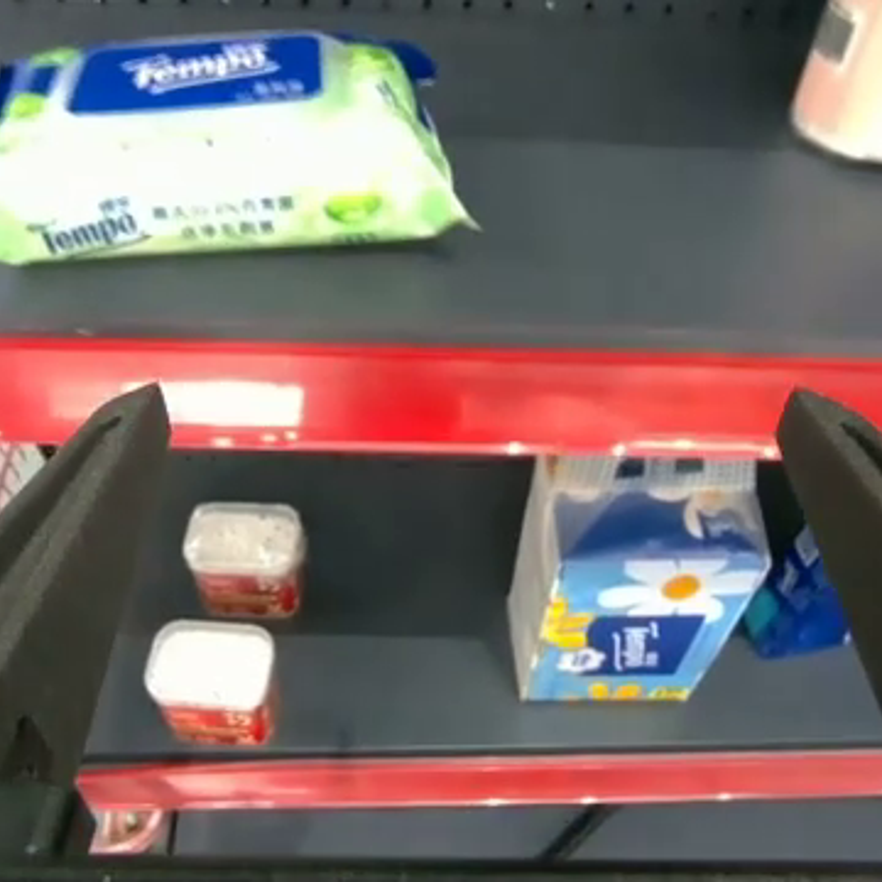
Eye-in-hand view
Would the small white-lidded jar at (x=211, y=657) go between two walls 50 mm apart?
Answer:
no
Guess how far the small white-lidded jar at (x=211, y=657) is from the lens. Tell me briefly.
Answer:
572 mm from the camera.
closer to camera: the tissue multipack at (x=643, y=562) or the wipes pack at (x=246, y=138)? Tell me briefly.
Answer:
It looks like the wipes pack is nearer.
